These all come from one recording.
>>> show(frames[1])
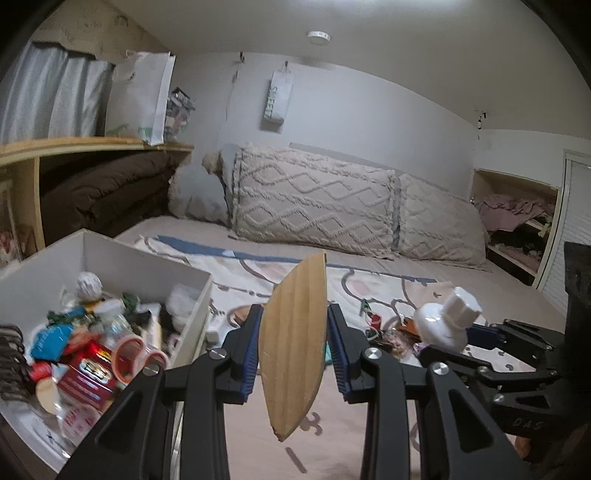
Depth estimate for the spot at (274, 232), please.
The distance from the camera to the spot at (274, 232) comes out to 82.8 cm.
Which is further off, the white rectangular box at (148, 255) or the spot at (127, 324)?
Depth comparison of the white rectangular box at (148, 255) and the spot at (127, 324): the farther is the white rectangular box at (148, 255).
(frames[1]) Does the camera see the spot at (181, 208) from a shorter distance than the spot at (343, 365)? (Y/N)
N
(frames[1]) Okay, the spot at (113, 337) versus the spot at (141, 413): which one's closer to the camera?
Of the spot at (113, 337) and the spot at (141, 413), nearest the camera position is the spot at (141, 413).
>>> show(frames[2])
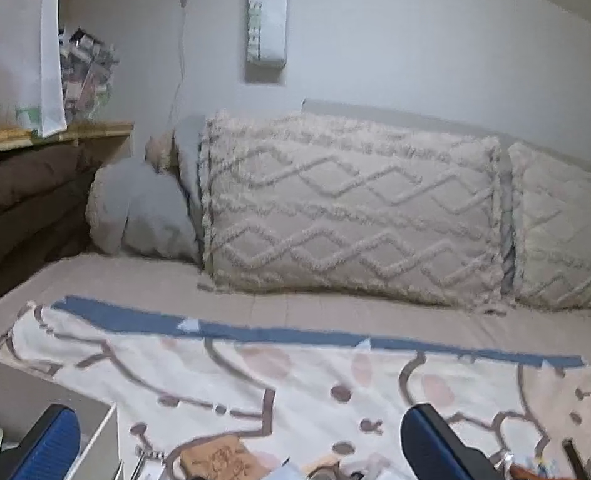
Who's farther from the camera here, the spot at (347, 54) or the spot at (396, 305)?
Measured from the camera, the farther of the spot at (347, 54) and the spot at (396, 305) is the spot at (347, 54).
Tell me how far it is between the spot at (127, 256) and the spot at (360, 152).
A string stretched from the spot at (127, 256) to the spot at (360, 152) would measure 57.6 cm.
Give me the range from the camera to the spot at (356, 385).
The camera is separated from the spot at (356, 385) by 44.3 cm.
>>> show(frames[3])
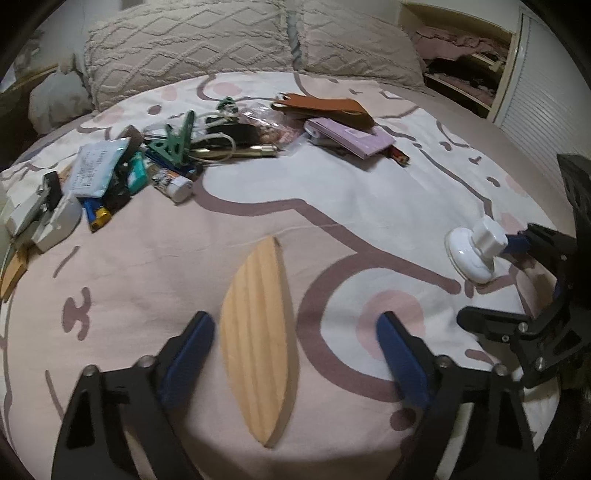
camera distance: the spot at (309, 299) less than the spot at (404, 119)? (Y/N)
Y
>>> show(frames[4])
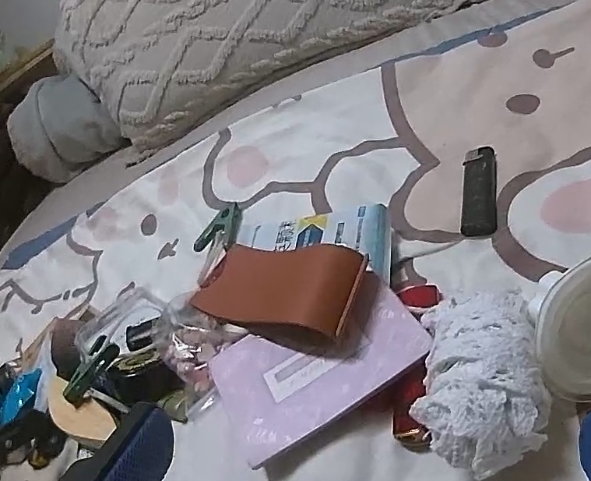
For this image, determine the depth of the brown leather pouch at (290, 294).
Relative to the camera, the brown leather pouch at (290, 294) sits at a depth of 21.8 cm.
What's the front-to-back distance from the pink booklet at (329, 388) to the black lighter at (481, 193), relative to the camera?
How much farther the black lighter at (481, 193) is than the pink booklet at (329, 388) from the camera: 6.6 cm.
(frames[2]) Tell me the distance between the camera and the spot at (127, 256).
The spot at (127, 256) sits 84.8 cm from the camera.
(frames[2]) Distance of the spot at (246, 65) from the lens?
The photo places the spot at (246, 65) at a depth of 114.6 cm.
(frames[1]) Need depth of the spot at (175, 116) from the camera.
The estimated depth of the spot at (175, 116) from the camera is 74.7 cm.
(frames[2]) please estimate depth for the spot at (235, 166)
The spot at (235, 166) appears at a camera distance of 75.7 cm.
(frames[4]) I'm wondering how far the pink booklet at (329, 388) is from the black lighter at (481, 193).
The estimated distance from the pink booklet at (329, 388) to the black lighter at (481, 193) is 14.5 cm.
